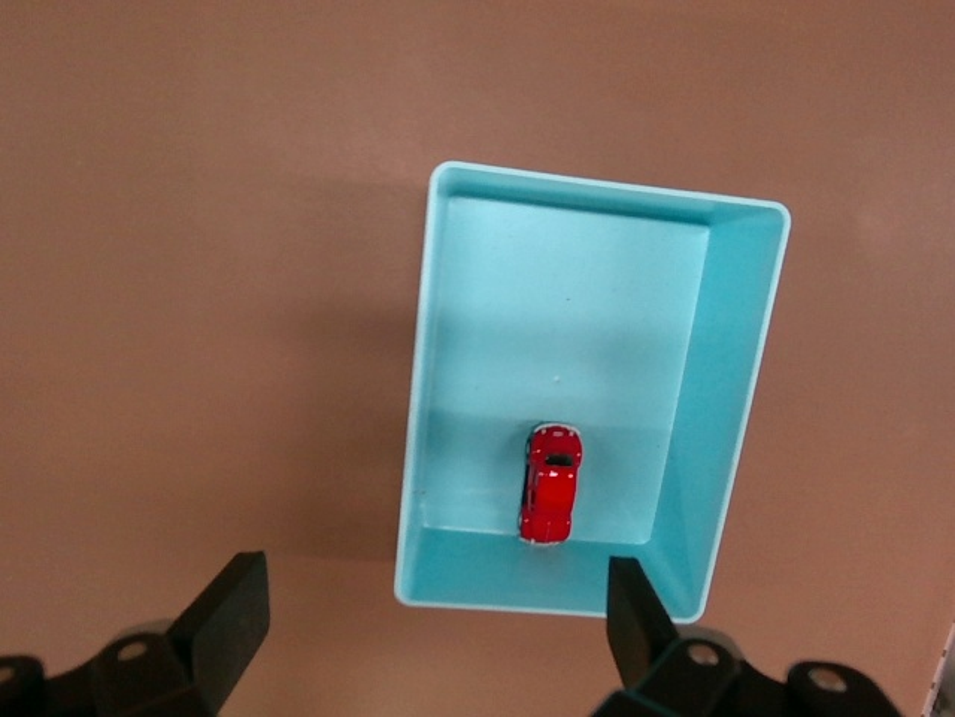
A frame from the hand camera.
Along where the gripper points, the separation between its tips and the blue box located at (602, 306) is 13.2 inches.
To grasp the blue box, the jaws have to slide right.
Seen from the hand camera, aiming at the blue box calls for a shift up.
